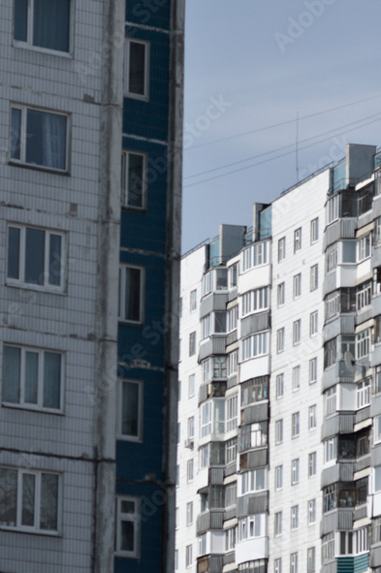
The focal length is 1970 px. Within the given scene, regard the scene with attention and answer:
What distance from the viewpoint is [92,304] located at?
5203cm

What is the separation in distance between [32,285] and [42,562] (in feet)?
23.9

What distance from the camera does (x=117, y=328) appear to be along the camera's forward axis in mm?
53596

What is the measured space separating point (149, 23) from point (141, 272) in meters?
7.49

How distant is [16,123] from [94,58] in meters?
3.18

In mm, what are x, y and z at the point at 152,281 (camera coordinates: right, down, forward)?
(-1060, -135, 55154)

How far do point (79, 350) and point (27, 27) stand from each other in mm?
8978

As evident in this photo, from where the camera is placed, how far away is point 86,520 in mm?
50259

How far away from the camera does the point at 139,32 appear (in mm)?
56804

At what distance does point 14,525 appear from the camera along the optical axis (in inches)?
1934

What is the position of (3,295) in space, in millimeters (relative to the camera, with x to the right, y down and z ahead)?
(-4817, 226, 50704)

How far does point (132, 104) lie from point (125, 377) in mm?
8011

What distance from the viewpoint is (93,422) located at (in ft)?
168

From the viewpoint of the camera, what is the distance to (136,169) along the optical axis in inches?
2202

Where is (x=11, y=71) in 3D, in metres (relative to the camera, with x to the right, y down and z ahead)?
(-4.77, -5.72, 52.56)

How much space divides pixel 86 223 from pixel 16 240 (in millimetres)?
2126

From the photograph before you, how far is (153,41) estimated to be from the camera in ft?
187

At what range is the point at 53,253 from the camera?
52001 millimetres
